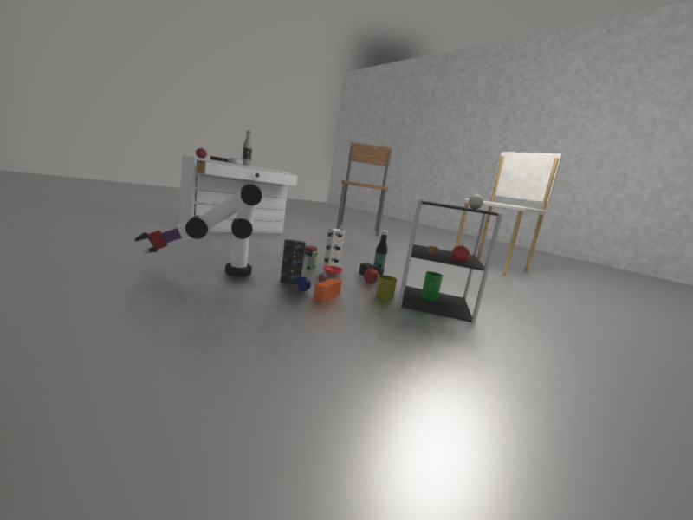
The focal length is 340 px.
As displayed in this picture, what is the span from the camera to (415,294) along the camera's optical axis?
4.892 ft

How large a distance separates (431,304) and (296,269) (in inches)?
22.53

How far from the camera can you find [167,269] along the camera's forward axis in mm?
1336

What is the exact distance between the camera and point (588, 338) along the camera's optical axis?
129.3 centimetres

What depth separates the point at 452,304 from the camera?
1424 millimetres

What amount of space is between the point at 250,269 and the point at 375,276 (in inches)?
21.73

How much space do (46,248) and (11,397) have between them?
1.069 m

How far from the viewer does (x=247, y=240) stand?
4.547 feet

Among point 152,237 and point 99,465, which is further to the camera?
point 152,237

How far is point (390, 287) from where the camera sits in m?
1.372

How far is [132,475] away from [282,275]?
94.8cm

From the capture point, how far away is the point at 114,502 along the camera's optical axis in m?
0.429

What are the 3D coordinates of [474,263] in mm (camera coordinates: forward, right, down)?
(1313, 497, 12)

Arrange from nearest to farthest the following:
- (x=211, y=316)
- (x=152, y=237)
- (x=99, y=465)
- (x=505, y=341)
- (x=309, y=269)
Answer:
(x=99, y=465) < (x=211, y=316) < (x=505, y=341) < (x=152, y=237) < (x=309, y=269)

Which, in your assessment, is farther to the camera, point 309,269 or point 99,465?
point 309,269

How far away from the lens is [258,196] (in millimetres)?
1331

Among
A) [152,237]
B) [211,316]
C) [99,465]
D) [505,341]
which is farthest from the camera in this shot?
[152,237]

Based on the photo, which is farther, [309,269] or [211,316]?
[309,269]

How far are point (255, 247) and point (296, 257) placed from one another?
67.2 cm

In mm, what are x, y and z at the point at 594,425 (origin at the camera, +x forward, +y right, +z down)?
(748, 550, 366)

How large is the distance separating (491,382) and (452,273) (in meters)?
1.264

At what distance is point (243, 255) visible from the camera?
4.557 ft

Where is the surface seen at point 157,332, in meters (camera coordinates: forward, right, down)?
(0.855, -0.479, 0.183)
